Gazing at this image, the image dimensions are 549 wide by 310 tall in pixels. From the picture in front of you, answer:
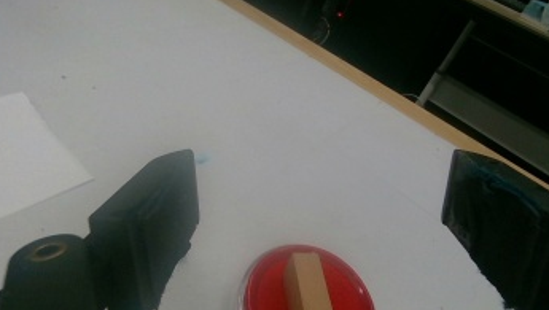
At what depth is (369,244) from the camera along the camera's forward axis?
0.253 meters

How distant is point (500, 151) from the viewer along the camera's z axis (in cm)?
152.7

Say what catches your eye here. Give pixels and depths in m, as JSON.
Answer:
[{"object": "small wooden stamp block", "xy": [307, 293], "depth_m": 0.166}]

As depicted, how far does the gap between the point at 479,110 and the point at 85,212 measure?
5.542 ft

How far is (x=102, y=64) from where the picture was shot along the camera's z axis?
33.2 centimetres

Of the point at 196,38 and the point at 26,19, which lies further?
the point at 196,38

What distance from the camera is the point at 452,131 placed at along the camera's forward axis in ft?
1.591

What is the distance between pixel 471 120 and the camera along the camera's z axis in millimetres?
1555

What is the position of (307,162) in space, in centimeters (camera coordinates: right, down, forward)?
(3.0, 0.7, 30.6)

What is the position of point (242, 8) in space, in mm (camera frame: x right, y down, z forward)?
(-54, -252, 602)

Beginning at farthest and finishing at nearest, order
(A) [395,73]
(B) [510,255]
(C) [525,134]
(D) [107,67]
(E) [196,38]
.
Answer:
1. (A) [395,73]
2. (C) [525,134]
3. (E) [196,38]
4. (D) [107,67]
5. (B) [510,255]

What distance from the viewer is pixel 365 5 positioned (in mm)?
1635

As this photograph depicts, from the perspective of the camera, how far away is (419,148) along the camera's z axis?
0.381 meters

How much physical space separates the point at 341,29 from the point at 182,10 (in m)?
1.433

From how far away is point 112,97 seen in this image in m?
0.299

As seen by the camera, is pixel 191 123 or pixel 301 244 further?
pixel 191 123

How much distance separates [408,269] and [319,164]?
4.48 inches

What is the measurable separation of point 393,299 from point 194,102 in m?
0.234
